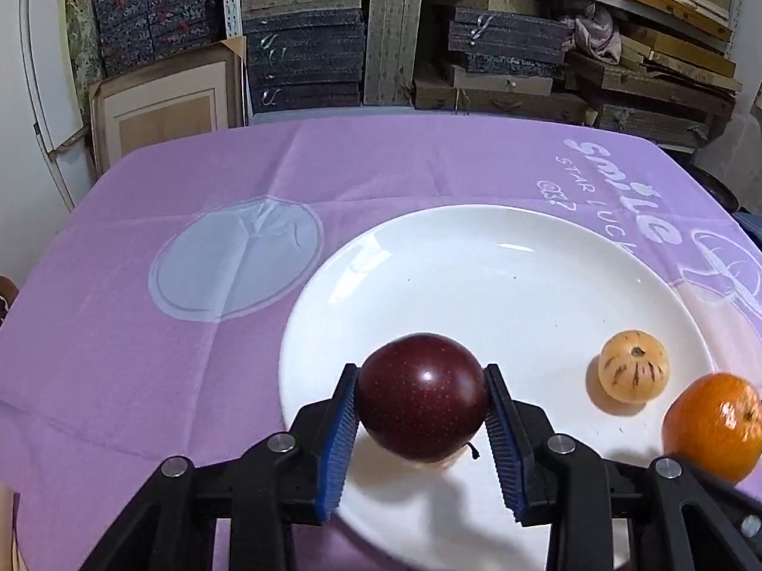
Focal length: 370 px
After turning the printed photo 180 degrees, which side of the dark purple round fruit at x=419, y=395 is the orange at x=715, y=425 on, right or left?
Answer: left
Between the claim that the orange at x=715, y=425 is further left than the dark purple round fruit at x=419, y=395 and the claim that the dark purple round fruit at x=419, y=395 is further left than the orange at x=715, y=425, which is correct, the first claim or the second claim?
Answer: the second claim
